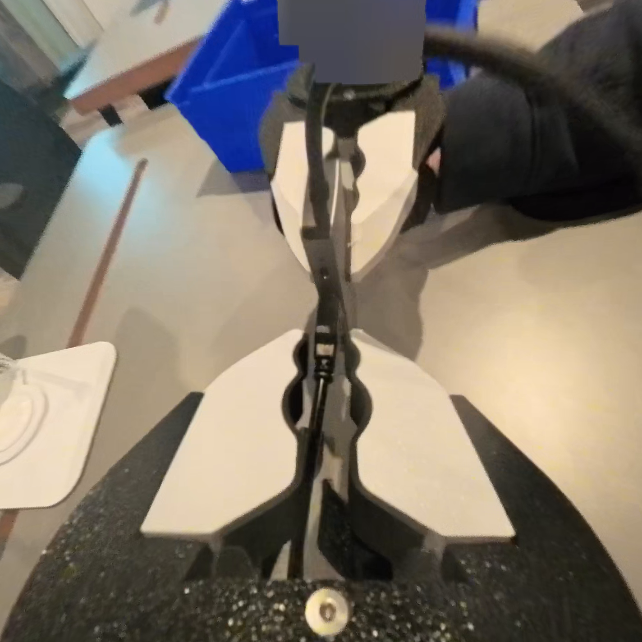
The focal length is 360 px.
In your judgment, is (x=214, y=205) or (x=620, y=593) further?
(x=214, y=205)

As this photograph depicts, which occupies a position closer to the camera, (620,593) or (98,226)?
(620,593)

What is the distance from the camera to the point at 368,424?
0.084 m

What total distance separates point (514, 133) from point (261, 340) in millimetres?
242

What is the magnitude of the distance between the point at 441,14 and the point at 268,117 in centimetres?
38.4

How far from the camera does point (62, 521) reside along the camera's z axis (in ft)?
0.962

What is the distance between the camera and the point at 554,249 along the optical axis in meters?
0.279

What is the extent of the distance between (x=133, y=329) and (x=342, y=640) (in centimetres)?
40.8

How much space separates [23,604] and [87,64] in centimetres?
95.2

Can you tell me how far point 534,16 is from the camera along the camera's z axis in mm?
440

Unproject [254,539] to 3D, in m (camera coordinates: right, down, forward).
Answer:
(-0.013, 0.041, 0.064)

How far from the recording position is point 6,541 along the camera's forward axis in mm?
301

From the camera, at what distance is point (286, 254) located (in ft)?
1.236

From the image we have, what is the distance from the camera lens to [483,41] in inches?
2.94

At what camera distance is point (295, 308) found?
13.14 inches

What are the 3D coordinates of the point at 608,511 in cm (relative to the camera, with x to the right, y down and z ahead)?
(15.3, 10.3, 18.3)

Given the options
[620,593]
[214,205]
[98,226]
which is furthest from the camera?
[98,226]

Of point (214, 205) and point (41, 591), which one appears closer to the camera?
point (41, 591)

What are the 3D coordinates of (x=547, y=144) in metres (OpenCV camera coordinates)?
(0.152, -0.116, 0.260)

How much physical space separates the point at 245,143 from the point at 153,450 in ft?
1.426

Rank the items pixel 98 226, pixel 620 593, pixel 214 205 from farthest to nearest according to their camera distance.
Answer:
1. pixel 98 226
2. pixel 214 205
3. pixel 620 593

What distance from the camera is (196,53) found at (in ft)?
1.485

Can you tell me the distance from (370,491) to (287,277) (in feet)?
0.996
